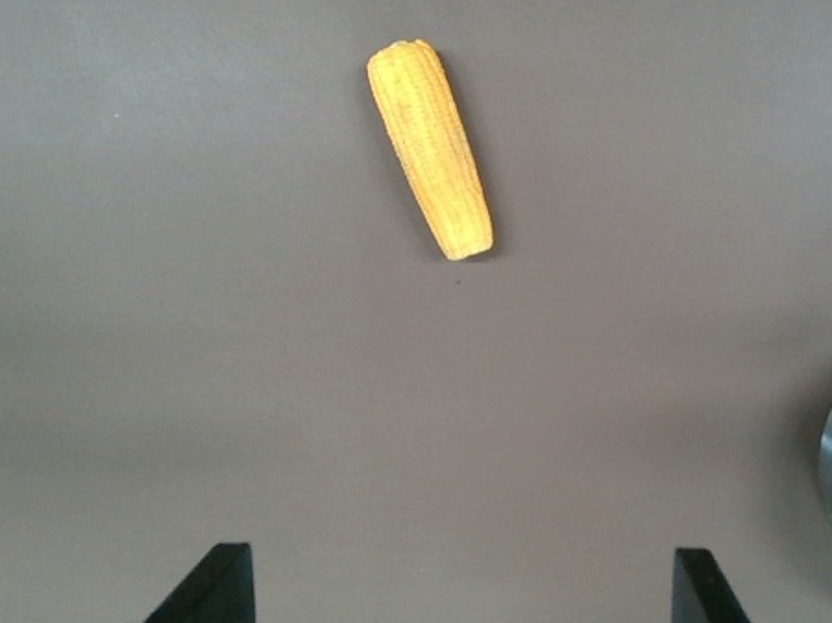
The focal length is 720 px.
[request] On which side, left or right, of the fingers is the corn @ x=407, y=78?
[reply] left
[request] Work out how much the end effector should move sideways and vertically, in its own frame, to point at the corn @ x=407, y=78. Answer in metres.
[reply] 0.059 left, 0.173 up
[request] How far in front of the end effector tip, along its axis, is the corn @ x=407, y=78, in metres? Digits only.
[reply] 0.337
